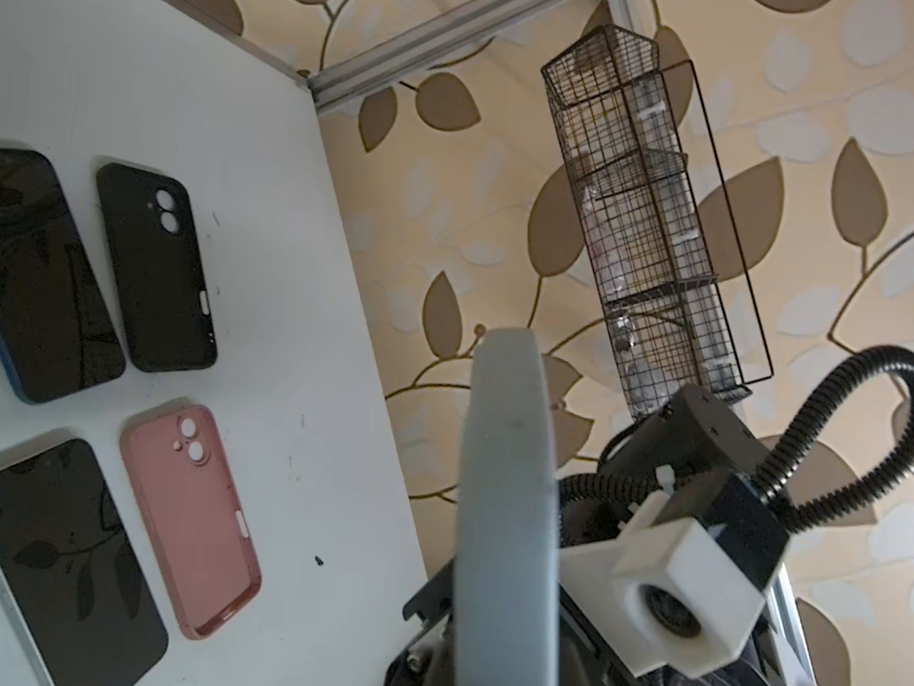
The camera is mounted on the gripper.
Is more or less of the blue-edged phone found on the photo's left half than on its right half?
More.
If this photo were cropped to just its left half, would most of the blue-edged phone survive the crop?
Yes.
